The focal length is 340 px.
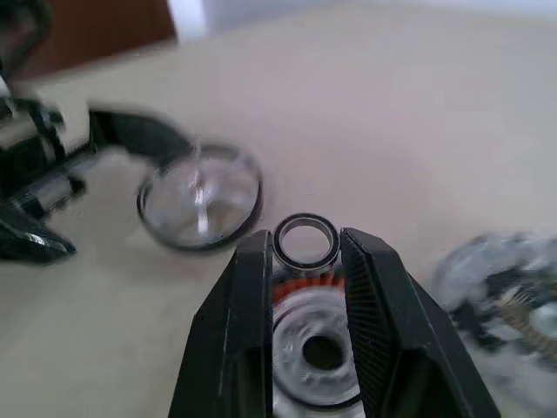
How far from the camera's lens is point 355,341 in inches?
3.12

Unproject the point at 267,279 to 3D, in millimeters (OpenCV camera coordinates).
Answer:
(-1, 15, 73)

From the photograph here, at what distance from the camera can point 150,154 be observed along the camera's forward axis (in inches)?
8.16

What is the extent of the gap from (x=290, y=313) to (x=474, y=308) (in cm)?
7.8

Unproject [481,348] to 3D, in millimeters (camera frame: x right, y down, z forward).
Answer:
(84, 56, 137)

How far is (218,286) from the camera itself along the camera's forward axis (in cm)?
7.2

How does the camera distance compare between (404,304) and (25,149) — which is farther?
(25,149)

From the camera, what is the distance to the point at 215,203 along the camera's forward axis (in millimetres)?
226

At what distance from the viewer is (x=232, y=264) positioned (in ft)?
0.25

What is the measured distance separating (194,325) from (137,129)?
16.6 centimetres

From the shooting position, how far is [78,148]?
208 millimetres

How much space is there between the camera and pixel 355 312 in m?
0.08

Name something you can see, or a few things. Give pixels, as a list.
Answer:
- small metal ring [305,241]

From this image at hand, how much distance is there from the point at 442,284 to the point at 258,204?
0.374ft

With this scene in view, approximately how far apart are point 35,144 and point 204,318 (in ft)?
0.58

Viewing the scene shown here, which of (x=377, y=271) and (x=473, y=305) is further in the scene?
(x=473, y=305)

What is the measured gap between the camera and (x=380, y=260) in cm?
7.4
